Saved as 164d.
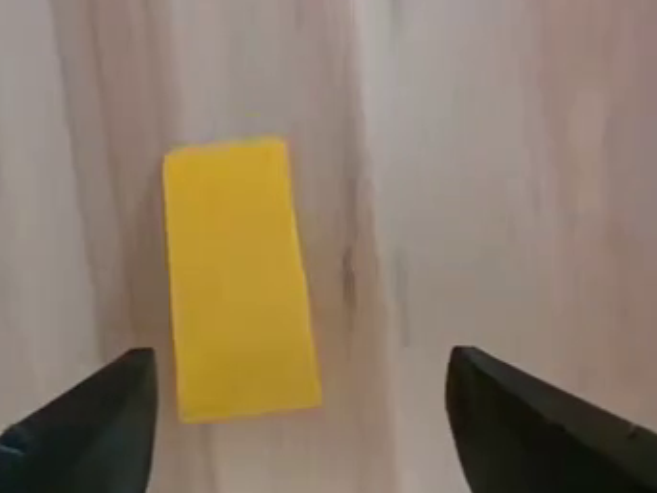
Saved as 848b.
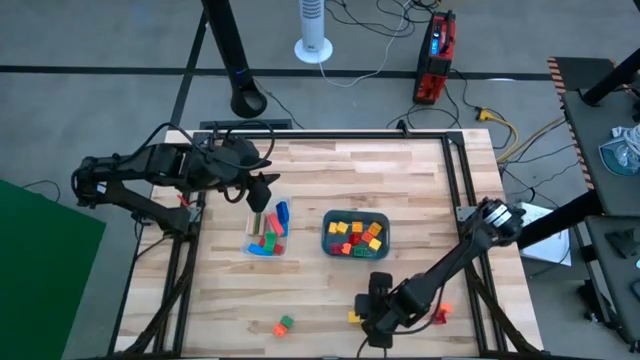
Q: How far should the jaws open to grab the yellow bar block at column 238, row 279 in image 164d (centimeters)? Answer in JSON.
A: {"result_cm": 3.0}
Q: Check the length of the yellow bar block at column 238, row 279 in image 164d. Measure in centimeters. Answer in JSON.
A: {"result_cm": 6.4}
